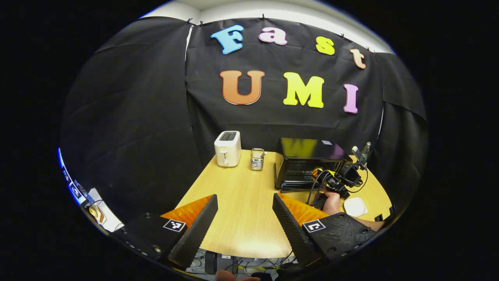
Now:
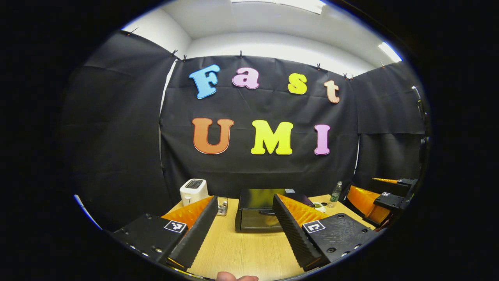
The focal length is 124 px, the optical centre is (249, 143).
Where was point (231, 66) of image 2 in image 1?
[255, 26]
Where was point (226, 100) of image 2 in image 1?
[254, 54]
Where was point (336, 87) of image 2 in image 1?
[361, 55]
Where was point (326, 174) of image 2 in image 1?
[353, 133]
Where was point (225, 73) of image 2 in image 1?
[250, 31]
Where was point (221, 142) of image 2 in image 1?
[252, 92]
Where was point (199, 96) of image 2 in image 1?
[224, 52]
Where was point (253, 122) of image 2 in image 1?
[285, 74]
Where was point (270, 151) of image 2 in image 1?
[303, 103]
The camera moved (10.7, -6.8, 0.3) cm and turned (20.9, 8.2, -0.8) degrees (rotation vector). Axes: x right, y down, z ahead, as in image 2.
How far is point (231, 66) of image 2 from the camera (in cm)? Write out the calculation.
Same point in image 1: (255, 26)
Lens distortion: too large to triangulate
Estimated depth ~ 83.9 cm
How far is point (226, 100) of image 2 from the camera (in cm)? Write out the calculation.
Same point in image 1: (254, 54)
Lens distortion: too large to triangulate
Estimated depth ~ 85.5 cm
